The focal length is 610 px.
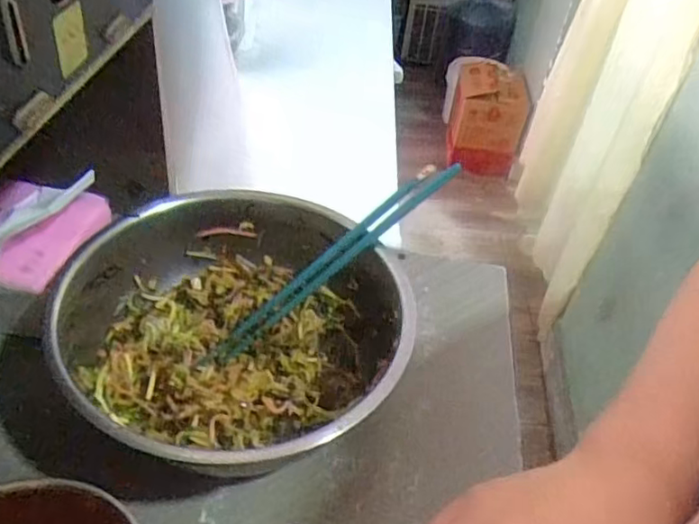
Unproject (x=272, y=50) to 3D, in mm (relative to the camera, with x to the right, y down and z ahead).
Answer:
(-125, -343, 996)

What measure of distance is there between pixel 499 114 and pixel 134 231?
207.5 cm

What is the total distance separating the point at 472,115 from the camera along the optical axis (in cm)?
225.0

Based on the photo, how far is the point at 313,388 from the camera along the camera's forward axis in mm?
412

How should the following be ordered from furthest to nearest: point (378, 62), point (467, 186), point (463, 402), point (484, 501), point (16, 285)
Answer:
point (467, 186) > point (378, 62) > point (463, 402) > point (16, 285) > point (484, 501)

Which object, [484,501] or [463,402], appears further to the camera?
[463,402]

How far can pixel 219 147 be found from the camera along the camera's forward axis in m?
1.195

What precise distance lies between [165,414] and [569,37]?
7.282 feet

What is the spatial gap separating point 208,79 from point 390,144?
39.3 cm

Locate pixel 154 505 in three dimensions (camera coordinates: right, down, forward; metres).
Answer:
(-0.115, 0.144, 0.360)

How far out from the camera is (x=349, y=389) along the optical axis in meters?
0.416

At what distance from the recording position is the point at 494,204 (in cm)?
227.4

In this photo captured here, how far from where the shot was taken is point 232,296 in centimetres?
46.2

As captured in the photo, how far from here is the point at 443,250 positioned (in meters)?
2.093

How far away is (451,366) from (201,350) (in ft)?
0.617

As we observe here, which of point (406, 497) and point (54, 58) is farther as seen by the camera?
point (406, 497)

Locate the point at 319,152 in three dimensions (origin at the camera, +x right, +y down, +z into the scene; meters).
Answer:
(-0.062, -0.223, 1.252)

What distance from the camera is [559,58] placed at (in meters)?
2.234

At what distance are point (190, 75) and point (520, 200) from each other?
5.135ft

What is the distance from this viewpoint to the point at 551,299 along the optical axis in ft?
5.135

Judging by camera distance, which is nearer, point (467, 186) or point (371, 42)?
point (371, 42)

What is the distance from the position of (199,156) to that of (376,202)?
41.5cm

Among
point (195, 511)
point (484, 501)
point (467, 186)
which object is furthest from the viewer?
point (467, 186)
